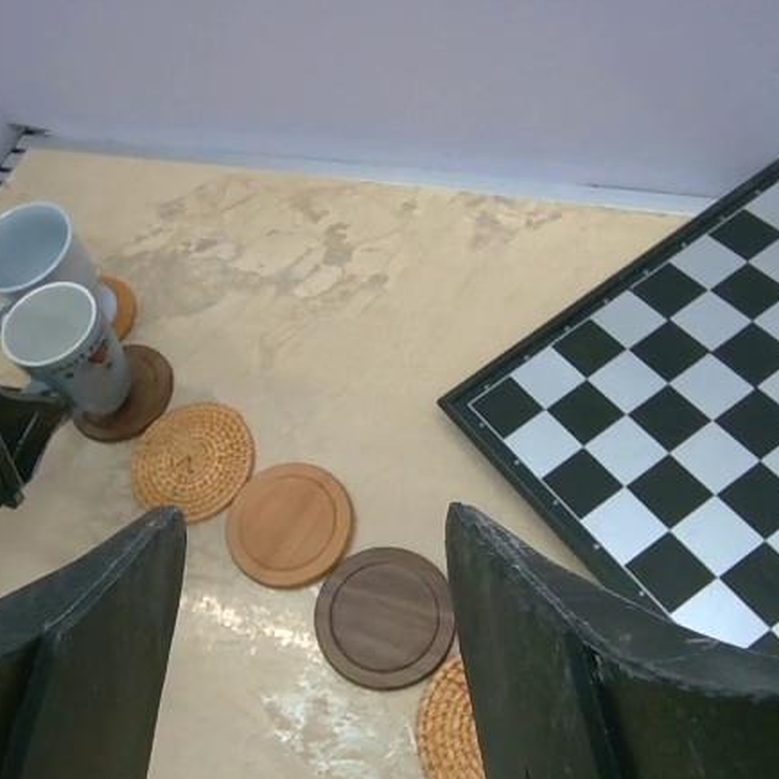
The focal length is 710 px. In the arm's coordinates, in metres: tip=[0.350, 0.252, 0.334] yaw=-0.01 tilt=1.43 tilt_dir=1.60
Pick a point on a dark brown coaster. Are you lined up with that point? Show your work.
Dark brown coaster: pixel (385, 614)
Where the gripper would land if lowered vertically: (449, 735)
Gap right in the image ≈ -0.034 m
Gap up in the image ≈ 0.072 m
Image right, in the arm's axes = (cos(yaw), sin(yaw)) = (cos(-0.01), sin(-0.01)) = (1.000, -0.010)
Image up, in the arm's axes = (-sin(yaw), cos(yaw)) = (0.010, 1.000)
Move = gap right · image right + gap up · image up = -0.034 · (1.000, -0.010) + 0.072 · (0.010, 1.000) = (-0.033, 0.072) m
Target = tip + move = (0.350, 0.252) + (-0.033, 0.072) = (0.317, 0.324) m
Distance to move = √((-0.033)² + 0.072²) = 0.079 m
Lined up (within 0.02 m)? 0.079 ≥ 0.02, so no
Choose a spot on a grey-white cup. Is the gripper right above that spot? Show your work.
Grey-white cup: pixel (58, 336)
Where the gripper would land if lowered vertically: (449, 735)
Gap right in the image ≈ -0.244 m
Gap up in the image ≈ 0.260 m
Image right, in the arm's axes = (cos(yaw), sin(yaw)) = (cos(-0.01), sin(-0.01)) = (1.000, -0.010)
Image up, in the arm's axes = (-sin(yaw), cos(yaw)) = (0.010, 1.000)
Move = gap right · image right + gap up · image up = -0.244 · (1.000, -0.010) + 0.260 · (0.010, 1.000) = (-0.241, 0.262) m
Target = tip + move = (0.350, 0.252) + (-0.241, 0.262) = (0.109, 0.514) m
Distance to move = √((-0.241)² + 0.262²) = 0.356 m
Lined up (within 0.02 m)? 0.356 ≥ 0.02, so no
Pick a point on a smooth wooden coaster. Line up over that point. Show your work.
Smooth wooden coaster: pixel (289, 519)
Where the gripper would land if lowered vertically: (449, 735)
Gap right in the image ≈ -0.095 m
Gap up in the image ≈ 0.141 m
Image right, in the arm's axes = (cos(yaw), sin(yaw)) = (cos(-0.01), sin(-0.01)) = (1.000, -0.010)
Image up, in the arm's axes = (-sin(yaw), cos(yaw)) = (0.010, 1.000)
Move = gap right · image right + gap up · image up = -0.095 · (1.000, -0.010) + 0.141 · (0.010, 1.000) = (-0.094, 0.142) m
Target = tip + move = (0.350, 0.252) + (-0.094, 0.142) = (0.256, 0.394) m
Distance to move = √((-0.094)² + 0.142²) = 0.170 m
Lined up before moving (within 0.02 m)? 0.170 ≥ 0.02, so no
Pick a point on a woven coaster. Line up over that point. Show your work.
Woven coaster: pixel (192, 460)
Where the gripper would land if lowered vertically: (449, 735)
Gap right in the image ≈ -0.170 m
Gap up in the image ≈ 0.195 m
Image right, in the arm's axes = (cos(yaw), sin(yaw)) = (cos(-0.01), sin(-0.01)) = (1.000, -0.010)
Image up, in the arm's axes = (-sin(yaw), cos(yaw)) = (0.010, 1.000)
Move = gap right · image right + gap up · image up = -0.170 · (1.000, -0.010) + 0.195 · (0.010, 1.000) = (-0.168, 0.197) m
Target = tip + move = (0.350, 0.252) + (-0.168, 0.197) = (0.182, 0.449) m
Distance to move = √((-0.168)² + 0.197²) = 0.259 m
Lined up before moving (within 0.02 m)? 0.259 ≥ 0.02, so no
